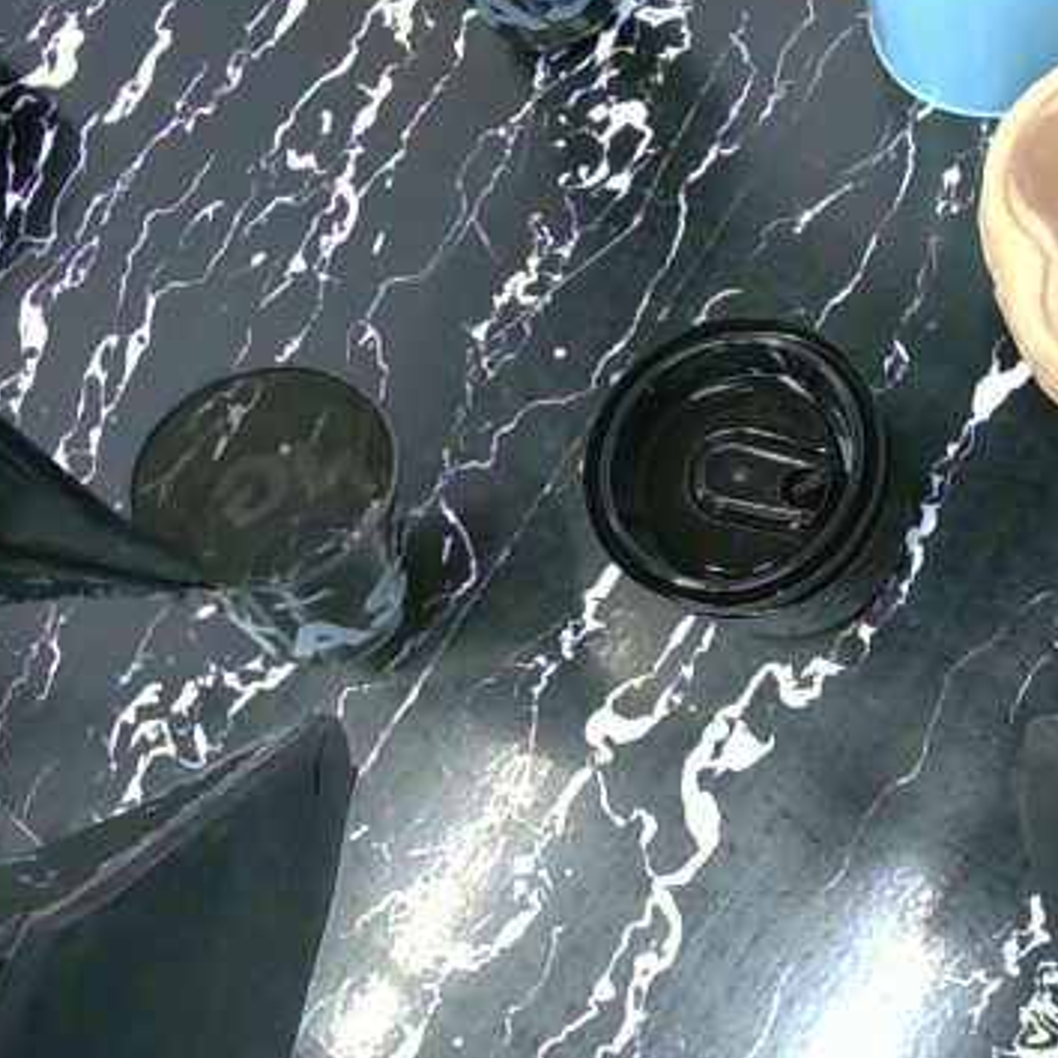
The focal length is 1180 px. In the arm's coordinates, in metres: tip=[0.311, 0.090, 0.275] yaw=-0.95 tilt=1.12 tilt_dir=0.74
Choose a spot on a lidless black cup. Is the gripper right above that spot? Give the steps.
Lidless black cup: pixel (736, 467)
Going straight down, the gripper lands at: (880, 819)
Offset right in the image ≈ -0.031 m
Offset up in the image ≈ 0.102 m
Image right, in the arm's axes = (cos(yaw), sin(yaw)) = (cos(-0.95), sin(-0.95)) = (0.582, -0.813)
Image up, in the arm's axes = (-sin(yaw), cos(yaw)) = (0.813, 0.582)
Move = offset right × image right + offset up × image up = -0.031 × (0.582, -0.813) + 0.102 × (0.813, 0.582) = (0.065, 0.085) m
New position = tip + move = (0.311, 0.090) + (0.065, 0.085) = (0.376, 0.175) m
Length of the move = √(0.065² + 0.085²) = 0.107 m
Lined up (within 0.02 m)? 0.107 ≥ 0.02, so no
